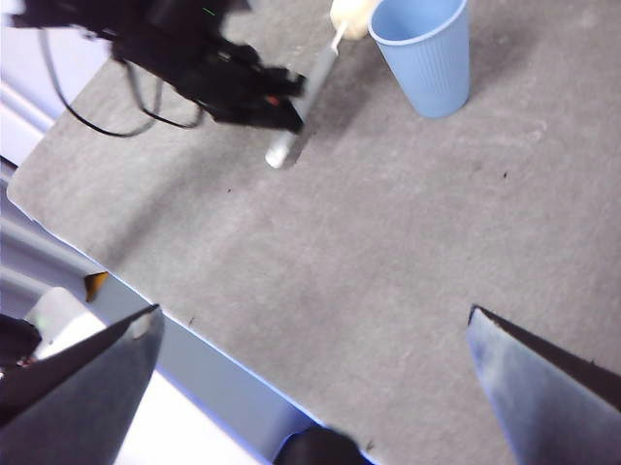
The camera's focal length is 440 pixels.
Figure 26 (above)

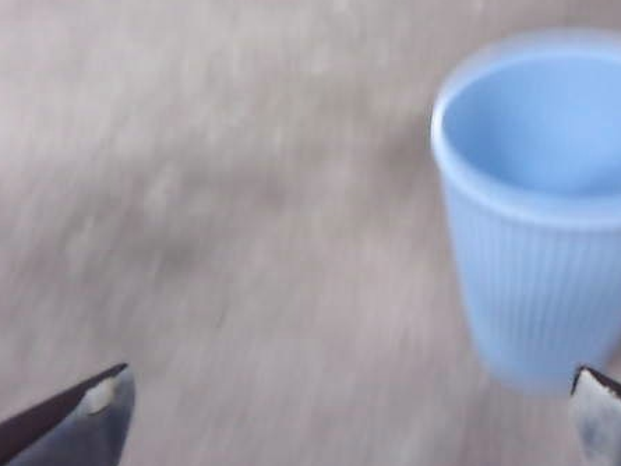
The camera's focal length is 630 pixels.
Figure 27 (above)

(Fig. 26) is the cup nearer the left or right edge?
right
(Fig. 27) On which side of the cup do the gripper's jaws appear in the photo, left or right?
left
